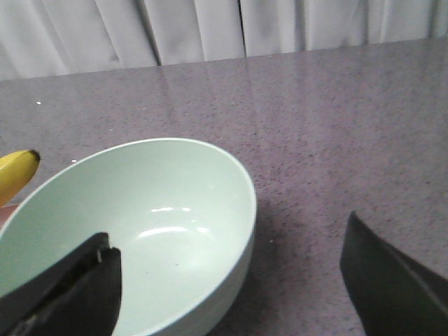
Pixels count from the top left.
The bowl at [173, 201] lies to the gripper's left.
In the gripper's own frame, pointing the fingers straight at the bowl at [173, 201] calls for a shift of 0.054 m to the left and 0.093 m down.
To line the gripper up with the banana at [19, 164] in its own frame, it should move 0.188 m to the left and 0.044 m down.
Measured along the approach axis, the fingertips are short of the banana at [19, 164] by 0.194 m.
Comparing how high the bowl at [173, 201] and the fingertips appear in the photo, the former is higher.
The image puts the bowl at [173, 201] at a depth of 0.353 m.
